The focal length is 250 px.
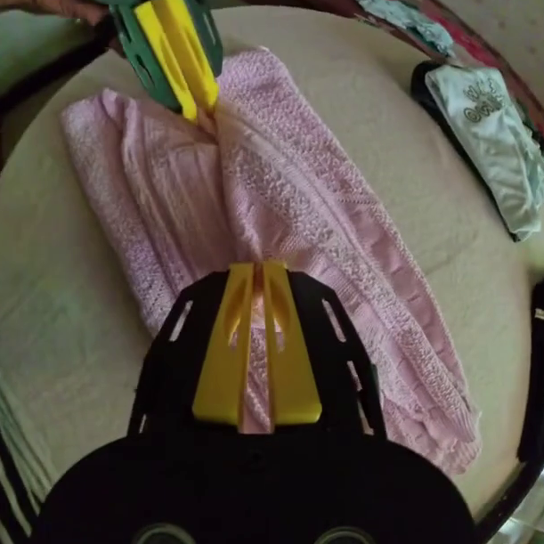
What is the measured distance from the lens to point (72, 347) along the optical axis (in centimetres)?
15.2

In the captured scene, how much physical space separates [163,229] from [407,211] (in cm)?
21.8

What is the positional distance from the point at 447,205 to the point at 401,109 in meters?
0.135

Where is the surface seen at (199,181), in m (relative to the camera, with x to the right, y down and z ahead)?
(-0.053, -0.068, 0.175)

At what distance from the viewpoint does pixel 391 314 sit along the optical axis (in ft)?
0.601

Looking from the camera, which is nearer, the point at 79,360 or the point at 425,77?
the point at 79,360

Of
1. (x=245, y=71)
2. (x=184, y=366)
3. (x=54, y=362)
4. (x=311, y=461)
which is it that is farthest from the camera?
(x=245, y=71)

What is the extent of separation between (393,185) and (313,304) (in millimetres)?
192

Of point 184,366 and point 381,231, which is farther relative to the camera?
point 381,231

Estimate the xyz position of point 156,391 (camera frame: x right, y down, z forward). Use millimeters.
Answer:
(-33, 35, 62)

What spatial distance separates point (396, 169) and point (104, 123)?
294 millimetres

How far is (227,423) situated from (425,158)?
0.315 metres

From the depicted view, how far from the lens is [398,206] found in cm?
21.8

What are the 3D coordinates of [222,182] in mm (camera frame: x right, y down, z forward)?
(-36, -66, 174)

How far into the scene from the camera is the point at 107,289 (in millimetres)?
165

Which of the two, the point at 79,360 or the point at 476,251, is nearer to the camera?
the point at 79,360

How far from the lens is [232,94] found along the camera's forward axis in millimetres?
197

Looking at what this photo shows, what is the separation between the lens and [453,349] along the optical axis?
0.190 m

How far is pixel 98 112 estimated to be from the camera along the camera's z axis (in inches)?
7.08

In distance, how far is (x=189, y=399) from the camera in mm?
61

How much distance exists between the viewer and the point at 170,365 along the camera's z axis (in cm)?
6.9

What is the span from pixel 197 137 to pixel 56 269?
16.2 cm

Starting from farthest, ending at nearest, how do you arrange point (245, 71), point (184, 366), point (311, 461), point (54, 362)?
1. point (245, 71)
2. point (54, 362)
3. point (184, 366)
4. point (311, 461)
